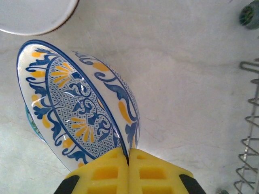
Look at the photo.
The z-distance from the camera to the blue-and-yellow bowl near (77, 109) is 0.163 meters.
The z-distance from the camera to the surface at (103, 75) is 0.097 meters.
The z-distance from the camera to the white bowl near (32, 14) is 0.172 meters.
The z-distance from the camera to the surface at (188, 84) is 0.252 meters.
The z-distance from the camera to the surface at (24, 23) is 0.165 meters.
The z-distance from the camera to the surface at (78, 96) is 0.161 meters.
